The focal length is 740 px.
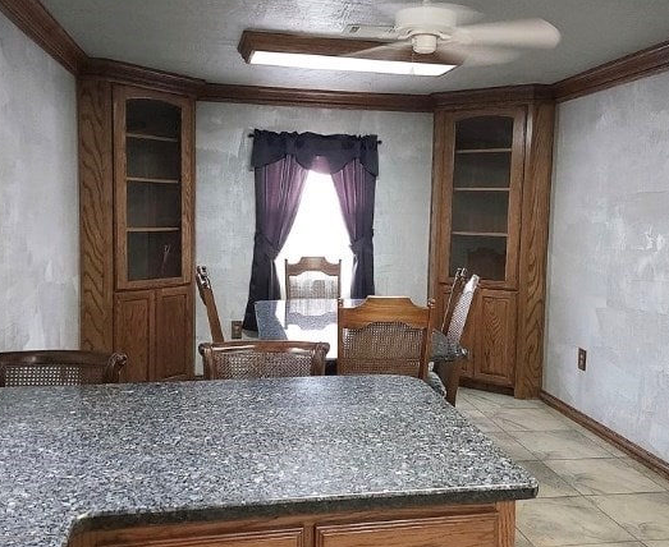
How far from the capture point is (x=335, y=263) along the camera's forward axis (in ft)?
17.7

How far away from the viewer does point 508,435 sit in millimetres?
4527

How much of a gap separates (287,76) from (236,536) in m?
3.99

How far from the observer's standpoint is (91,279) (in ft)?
15.7

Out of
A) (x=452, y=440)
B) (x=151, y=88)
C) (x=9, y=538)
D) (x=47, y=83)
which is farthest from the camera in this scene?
(x=151, y=88)

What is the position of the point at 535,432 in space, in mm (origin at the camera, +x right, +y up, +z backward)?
(1252, -993, -4584)

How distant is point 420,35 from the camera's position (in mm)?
2881

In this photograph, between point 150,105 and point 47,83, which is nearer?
point 47,83

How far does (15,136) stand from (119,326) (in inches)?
72.4

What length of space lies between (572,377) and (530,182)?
1.39 metres

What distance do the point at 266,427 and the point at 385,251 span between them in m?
4.17

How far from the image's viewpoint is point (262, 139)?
5.48m

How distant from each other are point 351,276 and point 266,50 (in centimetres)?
242

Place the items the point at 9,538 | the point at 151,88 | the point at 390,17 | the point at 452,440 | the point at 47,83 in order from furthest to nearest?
the point at 151,88 > the point at 47,83 > the point at 390,17 > the point at 452,440 > the point at 9,538

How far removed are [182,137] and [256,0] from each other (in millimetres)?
2180

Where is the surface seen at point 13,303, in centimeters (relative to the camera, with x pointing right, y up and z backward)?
(-137, -13, -321)

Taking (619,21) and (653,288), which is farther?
(653,288)

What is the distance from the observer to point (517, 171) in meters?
5.26

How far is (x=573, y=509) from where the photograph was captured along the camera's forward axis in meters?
3.40

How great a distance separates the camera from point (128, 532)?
1.30 metres

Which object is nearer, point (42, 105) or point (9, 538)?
point (9, 538)

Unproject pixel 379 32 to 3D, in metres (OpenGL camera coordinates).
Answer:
(0.21, 1.15, -3.58)

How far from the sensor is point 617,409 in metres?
4.32
